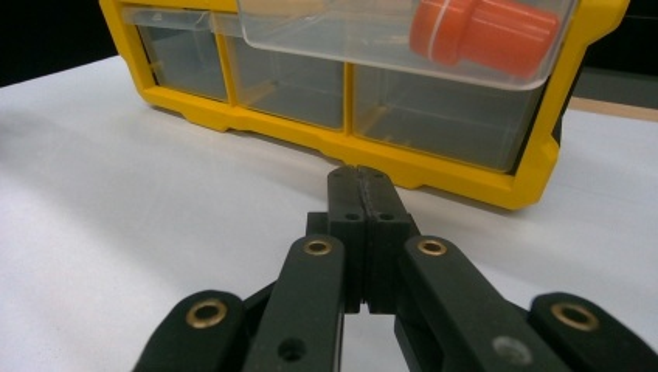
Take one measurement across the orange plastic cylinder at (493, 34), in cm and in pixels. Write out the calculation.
True size ≈ 3.8 cm
Edge pixels: (413, 21), (551, 44)
Size in pixels = √((551 - 413)² + (44 - 21)²) = 140 px
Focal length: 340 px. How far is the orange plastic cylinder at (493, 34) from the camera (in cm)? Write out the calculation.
Distance = focal length · true size / size in pixels = 340 · 3.8 / 140 = 9.2 cm
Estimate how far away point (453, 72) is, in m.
0.106
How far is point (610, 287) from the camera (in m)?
0.175
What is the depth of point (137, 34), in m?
0.333
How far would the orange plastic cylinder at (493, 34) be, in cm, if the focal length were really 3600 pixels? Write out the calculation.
Distance = focal length · true size / size in pixels = 3600 · 3.8 / 140 = 97.7 cm
